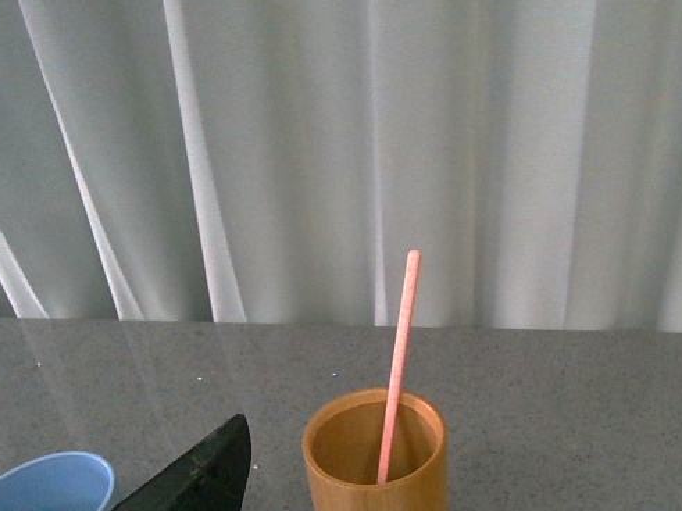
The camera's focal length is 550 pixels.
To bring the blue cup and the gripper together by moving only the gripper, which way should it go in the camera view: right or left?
left
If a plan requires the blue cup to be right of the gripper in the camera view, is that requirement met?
no
